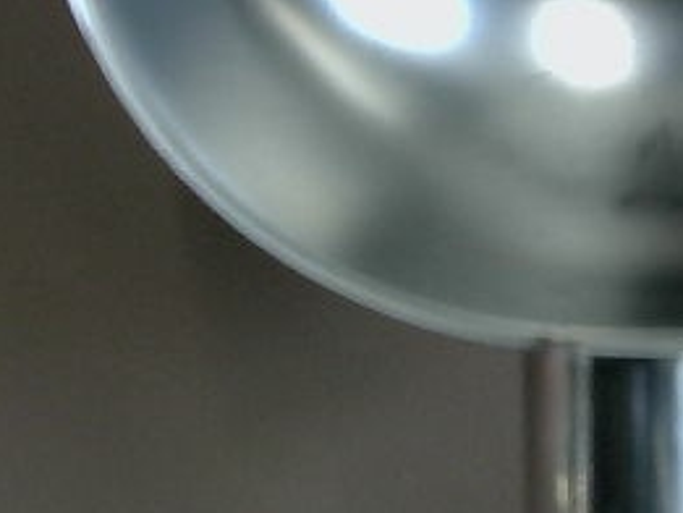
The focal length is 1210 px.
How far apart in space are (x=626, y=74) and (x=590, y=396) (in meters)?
0.04

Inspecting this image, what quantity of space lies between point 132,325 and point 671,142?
0.255 feet

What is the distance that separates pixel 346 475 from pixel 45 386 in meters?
0.04

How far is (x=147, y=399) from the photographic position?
0.547 feet

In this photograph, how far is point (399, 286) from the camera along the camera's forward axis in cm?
10.8

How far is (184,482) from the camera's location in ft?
0.55

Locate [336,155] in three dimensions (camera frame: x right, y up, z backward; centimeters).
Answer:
(0.0, 1.0, -11.9)

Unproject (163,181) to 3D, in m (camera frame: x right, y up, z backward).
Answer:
(-0.023, 0.010, -0.159)

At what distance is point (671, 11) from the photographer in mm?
124

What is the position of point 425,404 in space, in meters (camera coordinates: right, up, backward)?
(0.011, -0.019, -0.156)

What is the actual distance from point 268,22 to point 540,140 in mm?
30

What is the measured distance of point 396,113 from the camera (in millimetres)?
122

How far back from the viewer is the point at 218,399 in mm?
164

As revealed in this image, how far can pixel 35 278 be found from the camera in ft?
0.55

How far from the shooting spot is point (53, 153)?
0.16 meters

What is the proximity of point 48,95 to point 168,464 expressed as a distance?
0.168 ft

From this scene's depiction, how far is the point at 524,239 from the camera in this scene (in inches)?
4.55

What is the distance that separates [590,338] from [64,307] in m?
0.09
